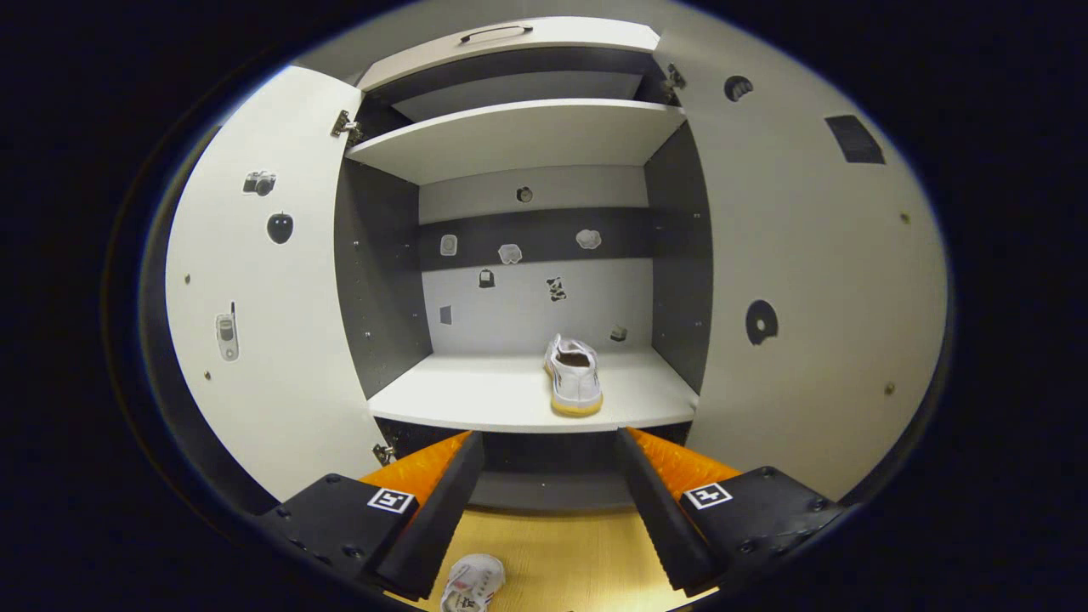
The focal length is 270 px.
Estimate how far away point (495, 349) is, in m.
0.58
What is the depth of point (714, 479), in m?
0.07
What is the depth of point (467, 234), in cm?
53.5
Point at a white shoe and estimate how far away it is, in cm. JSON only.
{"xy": [583, 400], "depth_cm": 30.5}
